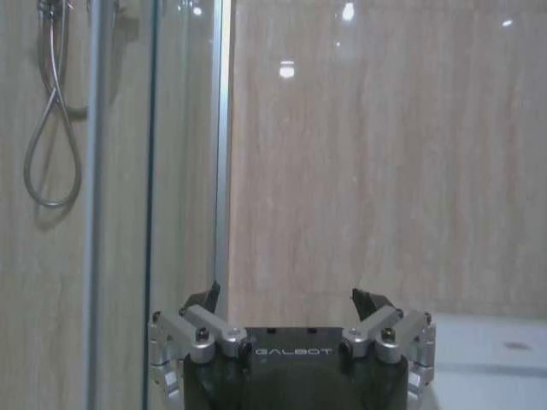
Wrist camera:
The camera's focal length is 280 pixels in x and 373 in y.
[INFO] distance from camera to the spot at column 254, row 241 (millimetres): 769
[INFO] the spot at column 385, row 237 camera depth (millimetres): 752
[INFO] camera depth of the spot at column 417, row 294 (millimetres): 742
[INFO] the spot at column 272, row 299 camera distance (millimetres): 761
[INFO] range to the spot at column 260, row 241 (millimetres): 769
